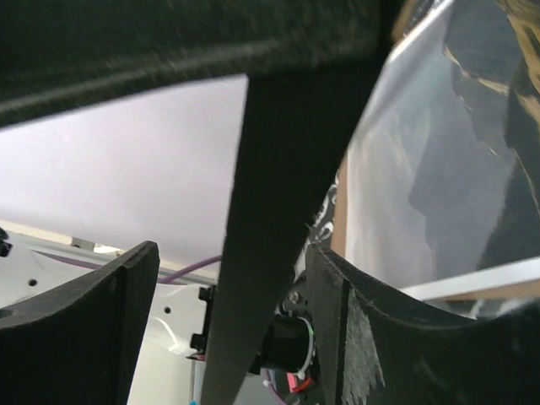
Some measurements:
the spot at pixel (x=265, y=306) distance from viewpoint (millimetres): 112
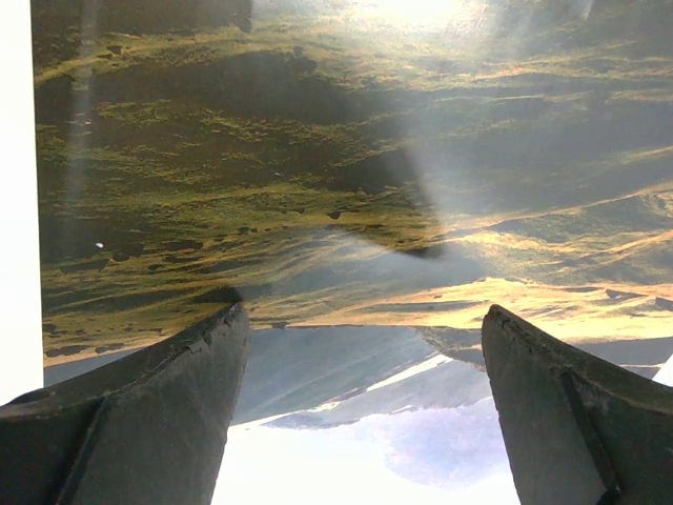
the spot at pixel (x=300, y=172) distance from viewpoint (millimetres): 126
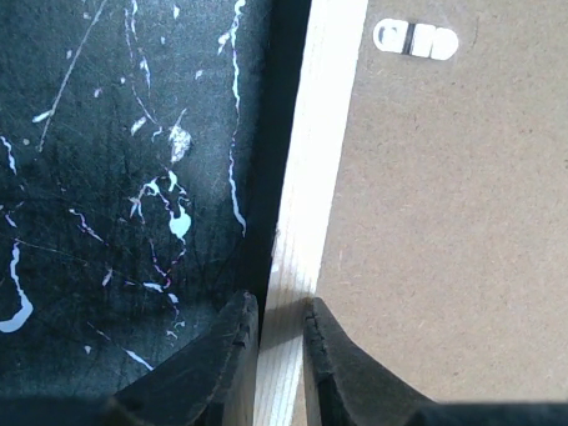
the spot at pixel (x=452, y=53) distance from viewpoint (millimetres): 149
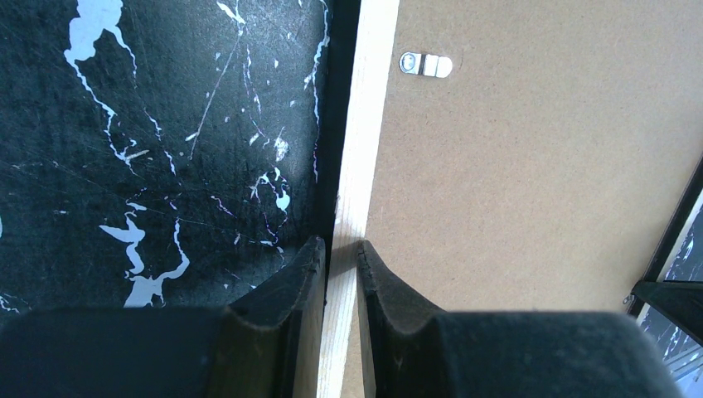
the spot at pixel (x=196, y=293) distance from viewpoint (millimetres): 145
